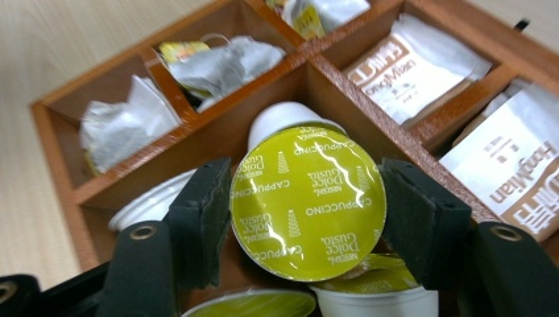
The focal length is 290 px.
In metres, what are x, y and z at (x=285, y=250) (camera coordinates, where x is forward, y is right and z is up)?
(0.083, 0.002, -0.027)

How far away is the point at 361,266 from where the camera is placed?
0.088 m

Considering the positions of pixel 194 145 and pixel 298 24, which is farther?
pixel 298 24

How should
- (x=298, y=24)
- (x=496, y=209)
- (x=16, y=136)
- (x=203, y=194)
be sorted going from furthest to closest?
(x=16, y=136)
(x=298, y=24)
(x=496, y=209)
(x=203, y=194)

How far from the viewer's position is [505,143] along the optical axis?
0.116m

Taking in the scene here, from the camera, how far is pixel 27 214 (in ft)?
0.575

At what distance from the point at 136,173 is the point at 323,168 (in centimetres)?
8.4

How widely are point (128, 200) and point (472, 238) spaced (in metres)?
0.132

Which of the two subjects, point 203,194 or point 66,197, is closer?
point 203,194

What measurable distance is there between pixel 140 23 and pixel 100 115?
0.399ft

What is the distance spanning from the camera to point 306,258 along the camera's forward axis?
3.22 inches

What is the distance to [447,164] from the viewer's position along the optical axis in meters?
0.116

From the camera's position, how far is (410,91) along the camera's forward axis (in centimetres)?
13.8

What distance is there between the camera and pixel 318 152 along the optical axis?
8.8cm

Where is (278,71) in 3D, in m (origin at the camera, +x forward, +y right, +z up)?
(0.133, 0.000, 0.040)

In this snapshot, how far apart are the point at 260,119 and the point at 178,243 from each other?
0.080 metres

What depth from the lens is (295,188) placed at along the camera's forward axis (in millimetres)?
86

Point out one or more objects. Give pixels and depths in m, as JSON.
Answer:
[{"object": "white cup", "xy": [373, 300], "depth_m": 0.091}]
